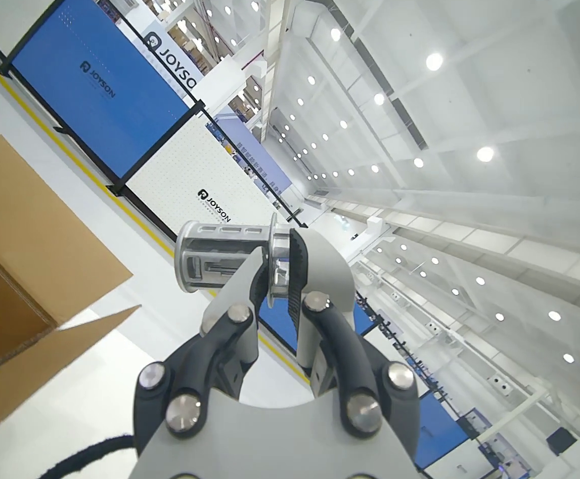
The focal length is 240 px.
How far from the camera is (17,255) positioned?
28.1 centimetres

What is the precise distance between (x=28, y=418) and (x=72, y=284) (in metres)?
0.206

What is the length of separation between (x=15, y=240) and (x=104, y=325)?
0.199 meters

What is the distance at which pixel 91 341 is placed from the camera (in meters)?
0.207

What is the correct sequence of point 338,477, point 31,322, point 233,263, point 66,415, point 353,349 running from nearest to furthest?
point 338,477 < point 353,349 < point 233,263 < point 31,322 < point 66,415

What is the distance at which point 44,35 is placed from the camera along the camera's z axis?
359 mm

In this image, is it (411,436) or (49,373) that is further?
(49,373)

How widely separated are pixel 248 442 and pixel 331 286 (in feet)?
0.189

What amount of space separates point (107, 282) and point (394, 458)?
415 mm

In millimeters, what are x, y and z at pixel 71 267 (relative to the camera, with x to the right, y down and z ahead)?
(-301, 40, 321)

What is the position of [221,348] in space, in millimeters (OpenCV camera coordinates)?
(-21, 33, 73)

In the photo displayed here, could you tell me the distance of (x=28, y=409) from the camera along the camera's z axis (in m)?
0.312

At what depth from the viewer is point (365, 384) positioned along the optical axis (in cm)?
6.2

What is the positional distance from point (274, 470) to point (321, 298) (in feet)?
0.158

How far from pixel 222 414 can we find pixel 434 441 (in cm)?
434.9

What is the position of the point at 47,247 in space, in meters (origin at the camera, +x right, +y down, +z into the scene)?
(-0.329, 0.012, 0.311)

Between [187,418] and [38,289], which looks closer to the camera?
[187,418]

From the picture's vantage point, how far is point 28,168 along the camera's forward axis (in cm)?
33.5

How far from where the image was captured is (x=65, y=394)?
36.9 cm

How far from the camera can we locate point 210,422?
55 mm

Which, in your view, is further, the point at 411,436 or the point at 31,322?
the point at 31,322

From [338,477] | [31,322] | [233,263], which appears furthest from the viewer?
[31,322]

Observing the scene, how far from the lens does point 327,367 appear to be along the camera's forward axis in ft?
0.245
